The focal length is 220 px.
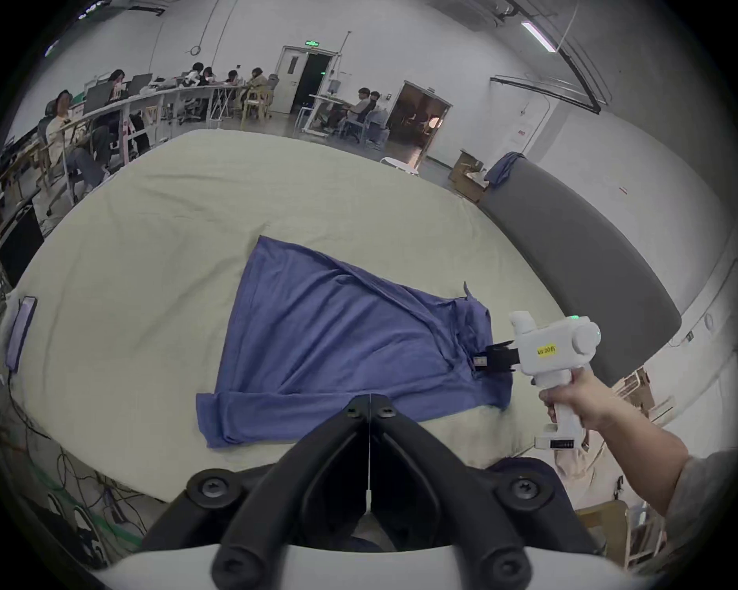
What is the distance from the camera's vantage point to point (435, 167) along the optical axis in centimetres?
569.0

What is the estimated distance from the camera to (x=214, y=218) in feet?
1.302

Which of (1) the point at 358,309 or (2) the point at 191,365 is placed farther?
(1) the point at 358,309

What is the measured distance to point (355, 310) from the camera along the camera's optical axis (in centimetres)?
38.1

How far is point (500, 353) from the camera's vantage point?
0.339 m

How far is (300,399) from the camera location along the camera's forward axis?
252 mm

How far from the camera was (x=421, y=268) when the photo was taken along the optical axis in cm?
55.0

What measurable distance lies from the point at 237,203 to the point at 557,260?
53.46 inches

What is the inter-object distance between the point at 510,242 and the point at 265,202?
4.372 feet

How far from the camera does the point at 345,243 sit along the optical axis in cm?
50.0

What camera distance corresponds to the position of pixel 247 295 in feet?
1.041

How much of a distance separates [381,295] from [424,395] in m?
0.201

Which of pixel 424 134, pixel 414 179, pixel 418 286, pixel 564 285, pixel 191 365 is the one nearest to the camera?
pixel 191 365

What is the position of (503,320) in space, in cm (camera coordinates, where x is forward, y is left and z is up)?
(55.2, -37.6, -7.0)

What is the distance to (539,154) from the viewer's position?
16.231 ft

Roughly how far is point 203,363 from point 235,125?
450.3 centimetres

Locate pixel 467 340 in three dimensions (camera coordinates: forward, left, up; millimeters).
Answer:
(418, -199, -92)

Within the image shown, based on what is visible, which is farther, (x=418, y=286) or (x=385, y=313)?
(x=418, y=286)

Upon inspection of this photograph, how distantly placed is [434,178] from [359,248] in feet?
15.931

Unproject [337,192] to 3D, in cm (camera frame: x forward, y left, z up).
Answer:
(67.9, 10.4, 33.7)

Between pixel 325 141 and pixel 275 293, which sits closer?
pixel 275 293

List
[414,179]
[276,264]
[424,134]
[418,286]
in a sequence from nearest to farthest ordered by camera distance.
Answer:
[276,264] < [418,286] < [414,179] < [424,134]

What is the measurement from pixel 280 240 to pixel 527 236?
1296 millimetres
